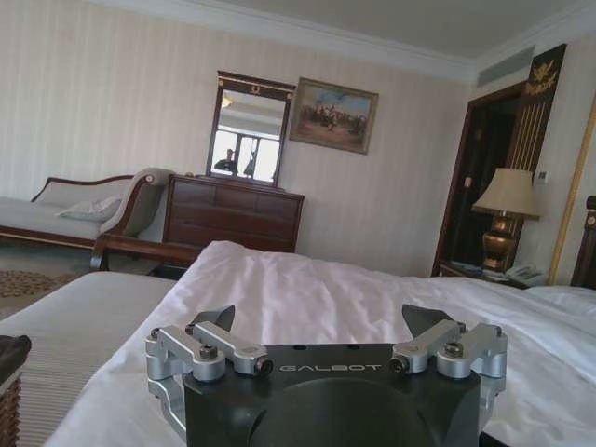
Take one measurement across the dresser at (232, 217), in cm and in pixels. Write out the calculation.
Real size ~ 113.7 cm
Edges: (166, 207), (298, 227)
Size in the image = sqrt((298 - 166)**2 + (227 - 207)**2) = 134 px
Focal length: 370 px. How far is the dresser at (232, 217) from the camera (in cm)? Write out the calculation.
Depth = focal length * real size / size in the image = 370 * 113.7 / 134 = 313.9 cm
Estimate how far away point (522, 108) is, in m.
2.871
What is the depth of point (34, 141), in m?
3.351
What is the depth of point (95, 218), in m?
2.854
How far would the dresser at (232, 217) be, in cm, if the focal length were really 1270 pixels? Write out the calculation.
Depth = focal length * real size / size in the image = 1270 * 113.7 / 134 = 1077.6 cm
